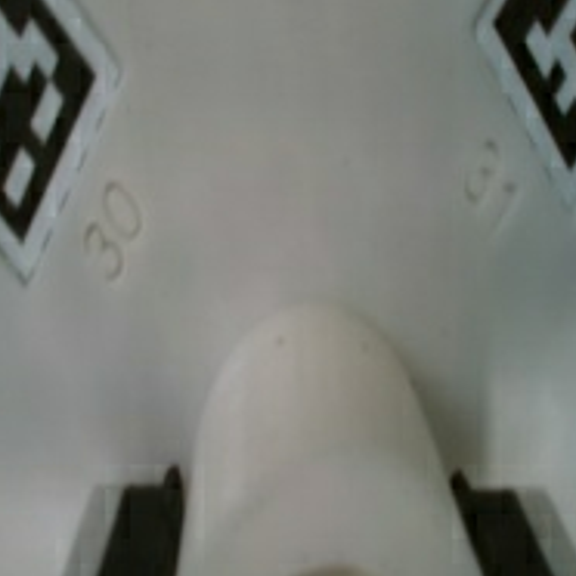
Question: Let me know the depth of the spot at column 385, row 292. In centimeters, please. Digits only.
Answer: 8.2

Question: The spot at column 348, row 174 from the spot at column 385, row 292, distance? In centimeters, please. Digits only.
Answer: 1.3

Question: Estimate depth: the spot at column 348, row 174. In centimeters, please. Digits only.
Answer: 7.8

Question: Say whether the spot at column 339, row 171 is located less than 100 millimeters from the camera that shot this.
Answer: yes

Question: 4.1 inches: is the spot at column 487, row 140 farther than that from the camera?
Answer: no

